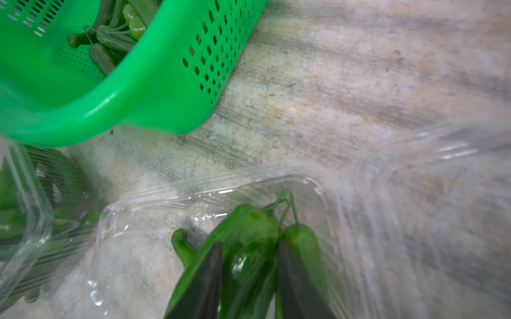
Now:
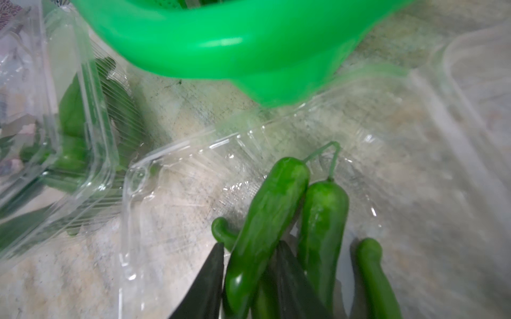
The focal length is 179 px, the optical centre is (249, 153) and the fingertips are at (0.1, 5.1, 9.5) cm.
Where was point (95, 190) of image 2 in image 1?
[35, 246]
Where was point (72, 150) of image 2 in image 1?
[12, 220]
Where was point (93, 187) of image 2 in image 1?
[33, 244]
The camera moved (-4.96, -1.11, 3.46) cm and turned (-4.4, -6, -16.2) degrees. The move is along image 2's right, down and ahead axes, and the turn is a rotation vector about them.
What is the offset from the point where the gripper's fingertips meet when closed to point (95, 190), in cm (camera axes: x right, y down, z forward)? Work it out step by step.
Same point in image 1: (35, 246)
Lens distortion: small
With the camera's turn undone = (35, 246) rotated by (4.4, 6, 16.2) degrees = (67, 168)
Parallax in x = 67 − 95 = -28 px
Pixels from centre = 67 − 249 = -182 px
Depth = (focal length × move right − pixels from centre × move ahead) ÷ parallax = (179 × (-4.96) − (-182) × 3.46) ÷ (-28) = (-887.84 − (-629.72)) ÷ (-28) = -258.12 ÷ (-28) = 9.2 cm
Right of the camera = (x − centre x) × depth ÷ focal length = (95 − 249) × 9.2 ÷ 179 = -7.9 cm
Down from the camera = (y − centre y) × depth ÷ focal length = (190 − 153) × 9.2 ÷ 179 = 1.9 cm
Offset = (right, down, depth) − fingertips = (-7.9, 1.9, 9.2) − (0.1, 5.1, 9.5) = (-8.0, -3.2, -0.3) cm
Between the fingers? no
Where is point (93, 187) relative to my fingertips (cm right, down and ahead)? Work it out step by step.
Same point in image 1: (33, 244)
Lens distortion: small
With the camera's turn undone = (33, 244) rotated by (4.4, 6, 16.2) degrees = (65, 166)
Parallax in x = 65 − 93 = -28 px
Pixels from centre = 65 − 249 = -184 px
Depth = (focal length × move right − pixels from centre × move ahead) ÷ parallax = (179 × (-4.96) − (-184) × 3.46) ÷ (-28) = (-887.84 − (-636.64)) ÷ (-28) = -251.2 ÷ (-28) = 9.0 cm
Right of the camera = (x − centre x) × depth ÷ focal length = (93 − 249) × 9.0 ÷ 179 = -7.8 cm
Down from the camera = (y − centre y) × depth ÷ focal length = (187 − 153) × 9.0 ÷ 179 = 1.7 cm
Offset = (right, down, depth) − fingertips = (-7.8, 1.7, 9.0) − (0.1, 5.1, 9.5) = (-7.9, -3.4, -0.5) cm
Between the fingers? no
